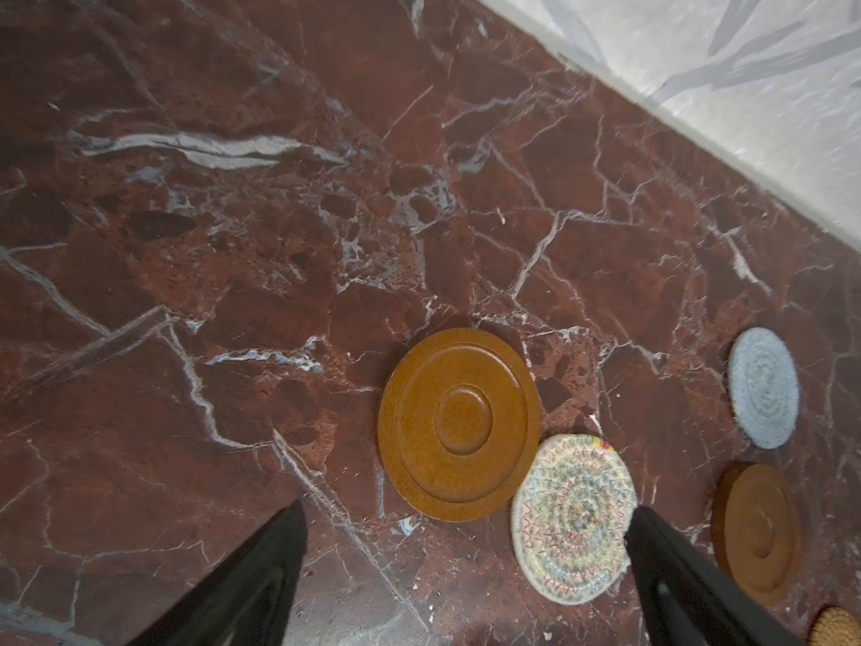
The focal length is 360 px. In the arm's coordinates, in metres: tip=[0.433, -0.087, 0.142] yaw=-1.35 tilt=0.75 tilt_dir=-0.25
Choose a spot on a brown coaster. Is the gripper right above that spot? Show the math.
Brown coaster: at (458, 420)
Spot straight below the gripper: (374, 455)
Error right in the picture ≈ 0.050 m
Error up in the picture ≈ 0.017 m
Picture right, in the arm's axes = (cos(yaw), sin(yaw)) = (cos(-1.35), sin(-1.35)) = (0.219, -0.976)
Picture up, in the arm's axes = (-sin(yaw), cos(yaw)) = (0.976, 0.219)
Move = error right × picture right + error up × picture up = 0.050 × (0.219, -0.976) + 0.017 × (0.976, 0.219) = (0.028, -0.045) m
Target = tip + move = (0.433, -0.087) + (0.028, -0.045) = (0.461, -0.132) m
Length of the move = √(0.028² + (-0.045)²) = 0.053 m
Lined up (within 0.02 m)? 0.053 ≥ 0.02, so no
